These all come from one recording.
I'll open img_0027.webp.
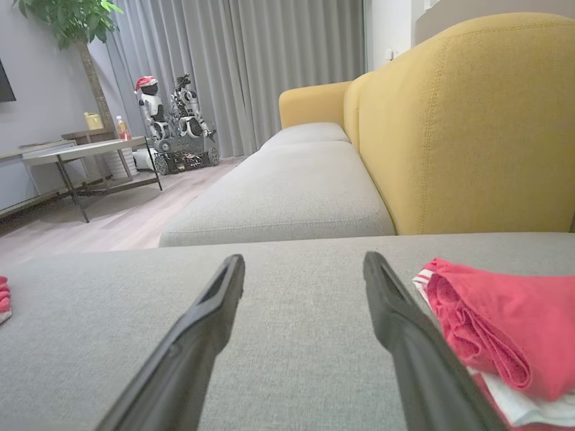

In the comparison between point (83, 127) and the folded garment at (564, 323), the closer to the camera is the folded garment at (564, 323).
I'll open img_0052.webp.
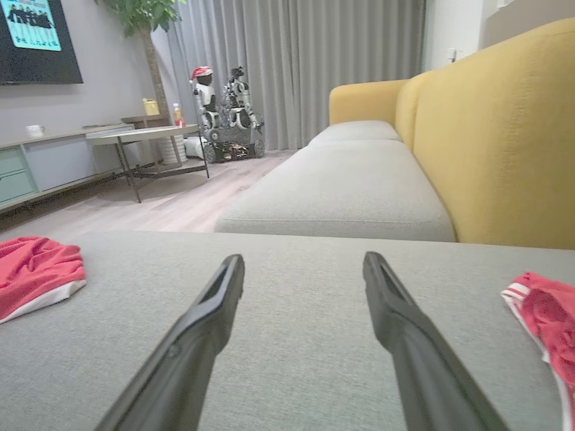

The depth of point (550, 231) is 0.48 m.
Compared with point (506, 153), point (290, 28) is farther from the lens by 2.99 m.
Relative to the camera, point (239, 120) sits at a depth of 3.49 m.
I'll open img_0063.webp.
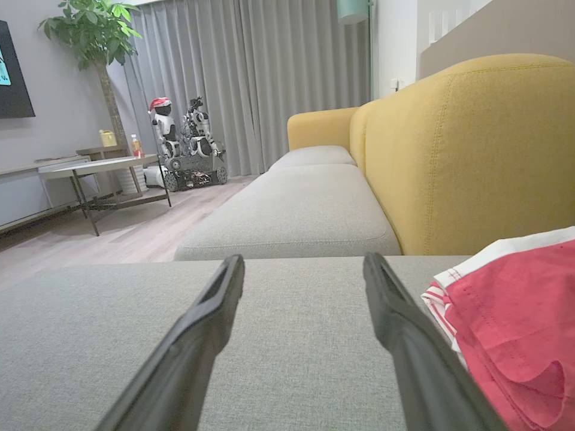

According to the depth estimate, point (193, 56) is 3.69 m from the camera.
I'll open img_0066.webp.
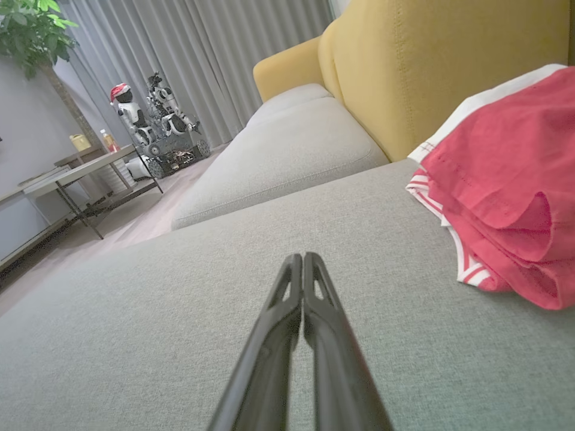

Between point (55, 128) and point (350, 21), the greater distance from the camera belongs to point (55, 128).
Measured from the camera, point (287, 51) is 2.77 m away.
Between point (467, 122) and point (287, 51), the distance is 2.91 m.
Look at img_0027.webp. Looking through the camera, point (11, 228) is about 2.10 m away.
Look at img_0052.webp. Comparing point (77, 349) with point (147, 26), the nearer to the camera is point (77, 349).
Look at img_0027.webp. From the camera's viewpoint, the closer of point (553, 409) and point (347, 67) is point (553, 409).
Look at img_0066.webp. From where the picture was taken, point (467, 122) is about 0.22 m away.
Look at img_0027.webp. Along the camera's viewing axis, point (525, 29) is 0.44 m out.
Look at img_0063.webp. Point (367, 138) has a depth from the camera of 1.51 m.
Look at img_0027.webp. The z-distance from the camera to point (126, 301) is 0.35 m.
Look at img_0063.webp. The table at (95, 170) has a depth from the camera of 2.04 m.
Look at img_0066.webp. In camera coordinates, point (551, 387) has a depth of 0.13 m.
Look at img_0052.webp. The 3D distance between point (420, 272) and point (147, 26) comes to 3.71 m.
